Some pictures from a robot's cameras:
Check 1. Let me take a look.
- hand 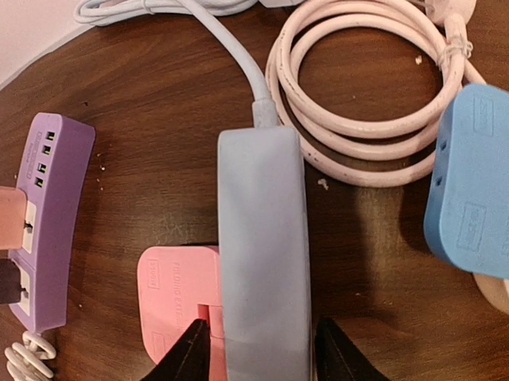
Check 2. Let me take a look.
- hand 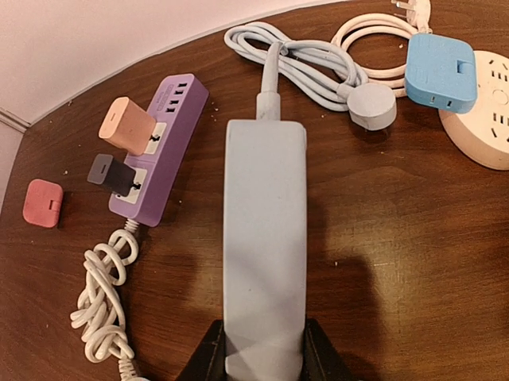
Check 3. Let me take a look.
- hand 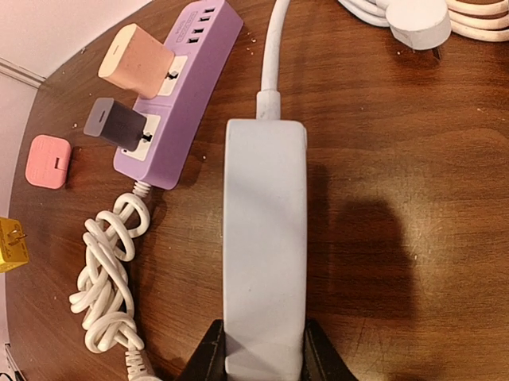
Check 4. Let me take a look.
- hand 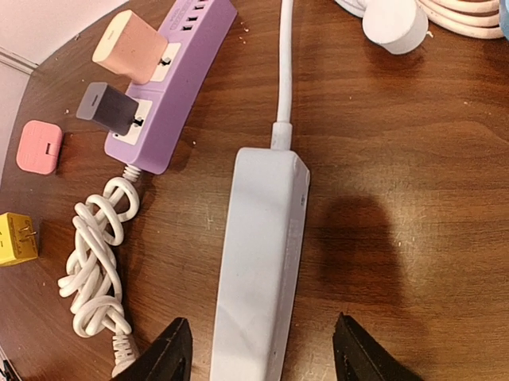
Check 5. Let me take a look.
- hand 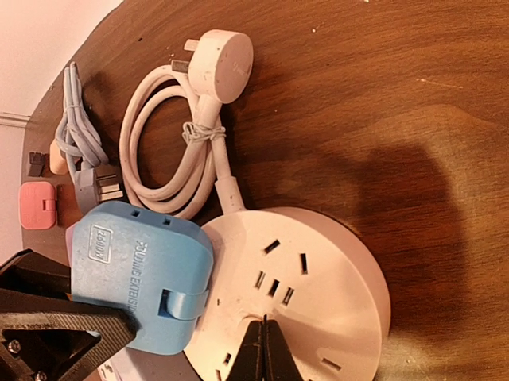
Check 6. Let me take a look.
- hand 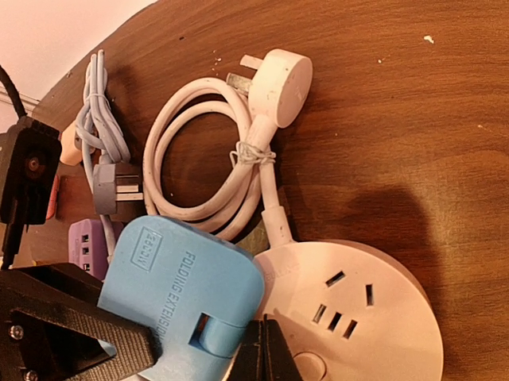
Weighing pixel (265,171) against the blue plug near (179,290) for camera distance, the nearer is the blue plug near (179,290).
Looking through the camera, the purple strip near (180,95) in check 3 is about 0.17 meters away.
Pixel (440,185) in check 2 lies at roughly 0.17 meters from the camera.
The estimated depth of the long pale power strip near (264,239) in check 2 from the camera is 0.08 meters.
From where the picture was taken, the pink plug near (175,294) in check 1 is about 0.11 meters away.
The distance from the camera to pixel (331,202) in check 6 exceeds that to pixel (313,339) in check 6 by 0.04 meters.
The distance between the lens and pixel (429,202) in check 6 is 0.10 meters.
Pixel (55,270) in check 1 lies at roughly 0.15 meters from the camera.
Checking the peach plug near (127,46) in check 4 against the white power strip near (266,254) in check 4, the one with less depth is the white power strip.
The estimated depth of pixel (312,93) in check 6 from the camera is 0.14 meters.
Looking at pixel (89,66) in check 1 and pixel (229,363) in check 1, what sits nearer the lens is pixel (229,363) in check 1.
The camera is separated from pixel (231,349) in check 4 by 0.11 meters.
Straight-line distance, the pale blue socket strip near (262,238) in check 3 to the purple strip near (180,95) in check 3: 0.13 meters.
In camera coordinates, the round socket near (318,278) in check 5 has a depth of 0.09 meters.
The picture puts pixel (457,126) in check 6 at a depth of 0.10 meters.
